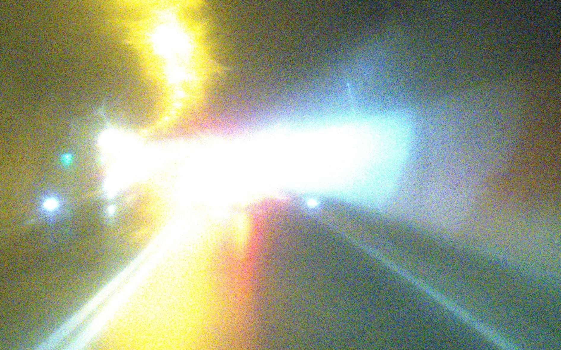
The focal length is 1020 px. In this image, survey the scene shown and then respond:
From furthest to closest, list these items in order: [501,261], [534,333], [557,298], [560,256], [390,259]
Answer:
1. [390,259]
2. [501,261]
3. [560,256]
4. [557,298]
5. [534,333]

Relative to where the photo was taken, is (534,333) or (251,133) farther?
(251,133)

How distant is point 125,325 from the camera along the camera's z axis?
9.72 metres

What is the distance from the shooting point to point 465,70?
1731 centimetres

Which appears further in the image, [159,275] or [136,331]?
[159,275]

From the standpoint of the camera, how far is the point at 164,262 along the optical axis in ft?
50.5

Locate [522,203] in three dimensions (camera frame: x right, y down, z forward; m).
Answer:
(3.30, 0.39, 13.93)

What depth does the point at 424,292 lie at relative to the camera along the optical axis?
39.4 feet

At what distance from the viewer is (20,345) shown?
8072 millimetres

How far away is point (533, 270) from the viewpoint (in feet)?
42.4

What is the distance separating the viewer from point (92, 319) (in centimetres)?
980

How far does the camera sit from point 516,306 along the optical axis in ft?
31.6

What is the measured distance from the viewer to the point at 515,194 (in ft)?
45.7

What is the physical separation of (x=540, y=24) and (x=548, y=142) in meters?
1.48

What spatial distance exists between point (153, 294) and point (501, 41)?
6.43 m

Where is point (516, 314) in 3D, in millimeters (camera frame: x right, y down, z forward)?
(2126, 1253, 9212)

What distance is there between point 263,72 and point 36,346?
3298cm

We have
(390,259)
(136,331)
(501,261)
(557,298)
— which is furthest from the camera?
(390,259)

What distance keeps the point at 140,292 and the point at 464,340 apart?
404cm

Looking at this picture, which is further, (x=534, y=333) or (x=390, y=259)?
(x=390, y=259)

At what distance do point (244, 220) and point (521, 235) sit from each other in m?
18.0

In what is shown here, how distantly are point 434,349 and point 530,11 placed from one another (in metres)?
6.36

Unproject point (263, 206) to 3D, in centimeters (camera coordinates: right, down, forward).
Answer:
(-51, 95, 3127)
